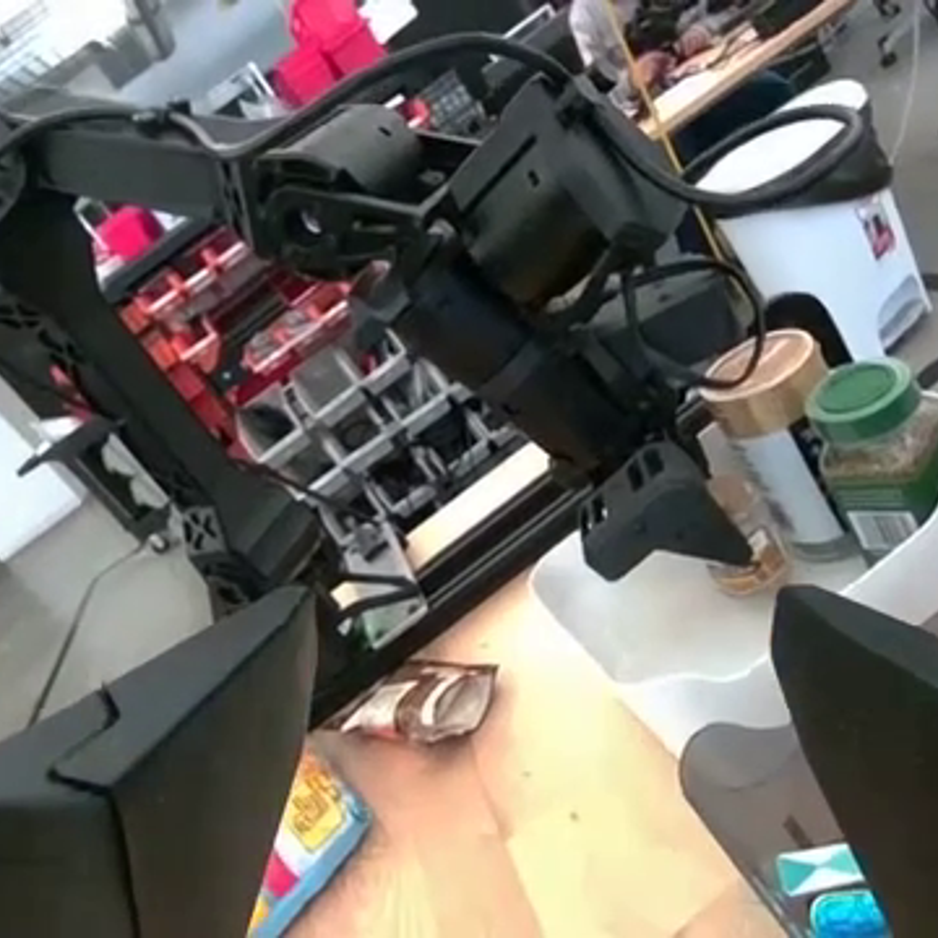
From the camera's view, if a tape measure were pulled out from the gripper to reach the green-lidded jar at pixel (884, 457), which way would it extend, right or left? right
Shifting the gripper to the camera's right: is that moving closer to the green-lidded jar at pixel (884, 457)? yes
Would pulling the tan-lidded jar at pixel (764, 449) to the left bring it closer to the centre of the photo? yes
